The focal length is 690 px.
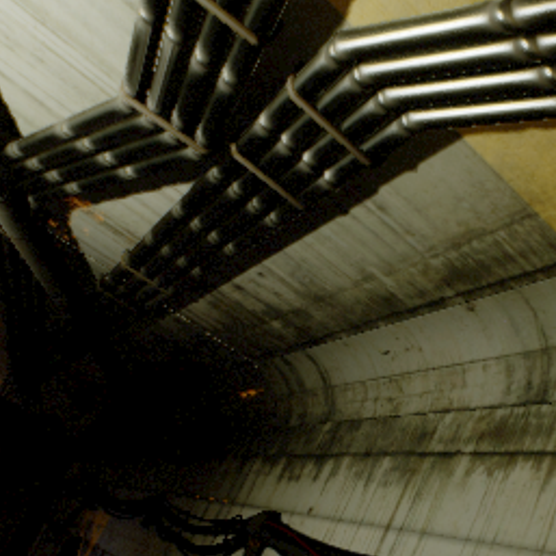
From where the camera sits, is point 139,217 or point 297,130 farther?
point 139,217

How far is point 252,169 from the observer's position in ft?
11.0

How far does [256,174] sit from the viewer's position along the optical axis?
11.1 ft

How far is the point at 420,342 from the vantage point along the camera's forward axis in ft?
13.5

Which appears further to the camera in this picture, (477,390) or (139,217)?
(139,217)

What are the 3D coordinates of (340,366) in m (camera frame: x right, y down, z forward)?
(0.47, 0.66, 5.05)

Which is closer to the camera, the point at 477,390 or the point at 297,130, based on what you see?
the point at 297,130

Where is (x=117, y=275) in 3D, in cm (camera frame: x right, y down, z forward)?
(-111, 5, 553)

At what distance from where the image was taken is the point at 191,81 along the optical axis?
302 centimetres

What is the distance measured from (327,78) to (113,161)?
161 cm

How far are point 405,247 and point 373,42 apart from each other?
4.11ft

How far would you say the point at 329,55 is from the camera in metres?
2.56

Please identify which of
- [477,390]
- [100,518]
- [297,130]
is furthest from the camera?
[100,518]

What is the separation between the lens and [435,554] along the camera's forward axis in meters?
3.12

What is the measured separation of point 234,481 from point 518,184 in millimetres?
4227

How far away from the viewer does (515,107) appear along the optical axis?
7.49 feet

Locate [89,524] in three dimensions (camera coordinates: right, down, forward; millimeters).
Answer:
(-2597, 3482, 9849)

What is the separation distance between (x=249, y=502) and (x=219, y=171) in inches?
118

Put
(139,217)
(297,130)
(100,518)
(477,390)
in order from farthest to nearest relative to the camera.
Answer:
(100,518)
(139,217)
(477,390)
(297,130)

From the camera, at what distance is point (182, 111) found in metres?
3.23

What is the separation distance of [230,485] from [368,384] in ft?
6.73

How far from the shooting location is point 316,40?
2704 millimetres

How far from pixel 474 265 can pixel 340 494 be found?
73.6 inches
